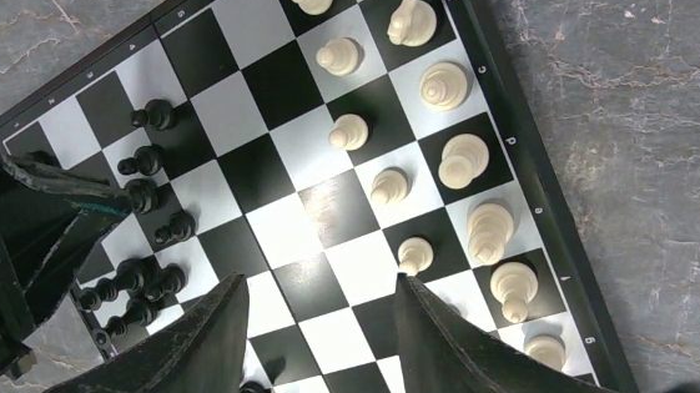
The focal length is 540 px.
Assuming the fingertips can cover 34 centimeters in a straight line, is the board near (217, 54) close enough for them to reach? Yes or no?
Yes.
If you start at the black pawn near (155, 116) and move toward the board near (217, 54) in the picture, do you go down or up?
Up.
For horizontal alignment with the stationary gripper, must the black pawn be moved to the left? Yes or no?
No.
